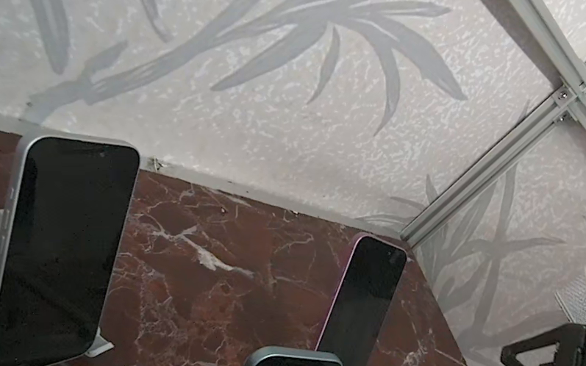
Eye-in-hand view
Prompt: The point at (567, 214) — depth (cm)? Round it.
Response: 72 cm

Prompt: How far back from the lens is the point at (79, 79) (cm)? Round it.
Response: 54 cm

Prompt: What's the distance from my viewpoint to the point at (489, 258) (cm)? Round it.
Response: 81 cm

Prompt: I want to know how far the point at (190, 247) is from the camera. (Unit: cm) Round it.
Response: 54 cm

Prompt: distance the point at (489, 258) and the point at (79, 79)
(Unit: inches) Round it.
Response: 25 in

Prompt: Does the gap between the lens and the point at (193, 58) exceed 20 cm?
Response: yes

